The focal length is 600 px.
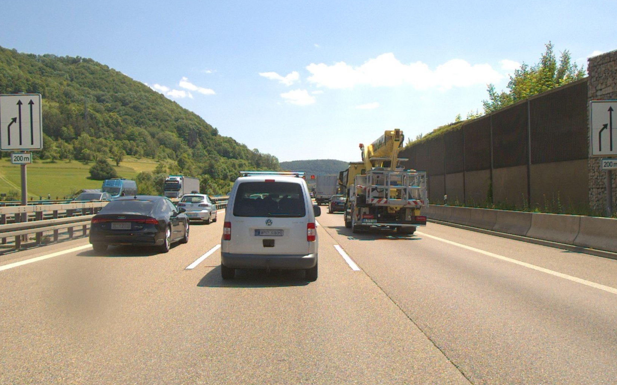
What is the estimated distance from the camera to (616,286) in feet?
33.5

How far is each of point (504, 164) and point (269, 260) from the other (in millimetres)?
22413

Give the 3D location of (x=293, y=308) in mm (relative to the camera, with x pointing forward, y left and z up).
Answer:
(7969, 196, -1473)

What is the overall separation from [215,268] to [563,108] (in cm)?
1676

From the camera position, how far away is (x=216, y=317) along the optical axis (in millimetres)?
7393

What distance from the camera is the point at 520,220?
2255 centimetres

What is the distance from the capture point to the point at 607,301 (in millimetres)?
8821

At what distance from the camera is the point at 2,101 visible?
17.6 metres

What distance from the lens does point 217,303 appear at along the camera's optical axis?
8389 mm

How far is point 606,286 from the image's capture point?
1027 cm

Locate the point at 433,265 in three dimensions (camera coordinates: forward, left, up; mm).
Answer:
(13159, -2726, -1513)

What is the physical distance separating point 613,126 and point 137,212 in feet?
46.0

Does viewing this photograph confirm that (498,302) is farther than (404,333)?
Yes

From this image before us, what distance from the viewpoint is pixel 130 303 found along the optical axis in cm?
830

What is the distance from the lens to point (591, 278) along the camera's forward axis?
11157 millimetres

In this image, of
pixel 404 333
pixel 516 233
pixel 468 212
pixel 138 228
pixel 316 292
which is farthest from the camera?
pixel 468 212

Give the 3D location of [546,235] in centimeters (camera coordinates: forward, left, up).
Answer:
(1995, -784, -136)

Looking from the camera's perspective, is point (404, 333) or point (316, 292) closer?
point (404, 333)

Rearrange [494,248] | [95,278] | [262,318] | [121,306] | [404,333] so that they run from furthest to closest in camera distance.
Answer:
1. [494,248]
2. [95,278]
3. [121,306]
4. [262,318]
5. [404,333]

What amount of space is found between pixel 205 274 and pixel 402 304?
440 centimetres

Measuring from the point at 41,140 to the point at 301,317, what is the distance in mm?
13214

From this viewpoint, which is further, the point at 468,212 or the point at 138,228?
the point at 468,212

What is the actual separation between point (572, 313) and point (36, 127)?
15451mm
